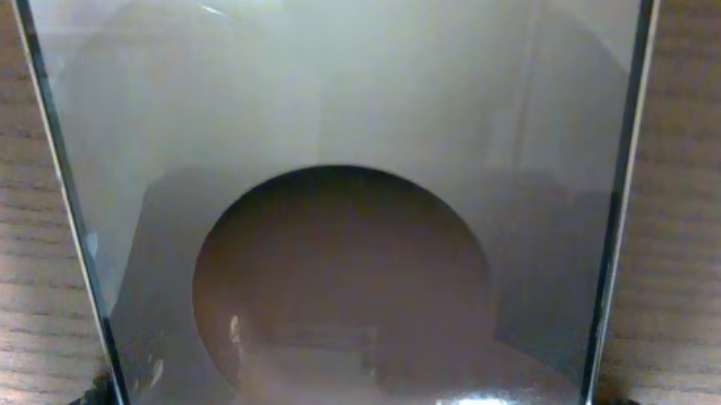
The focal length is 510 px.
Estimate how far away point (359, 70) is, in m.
0.066
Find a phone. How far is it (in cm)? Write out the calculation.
Position in the image: (340, 126)
Edge pixels: (77, 245), (617, 245)
Size in the image = 617 - 77 = 540 px
Physical size ~ 8.0 cm
Depth = focal length * physical size / size in the image = 510 * 8.0 / 540 = 7.6 cm
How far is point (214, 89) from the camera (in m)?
0.067
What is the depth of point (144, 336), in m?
0.082
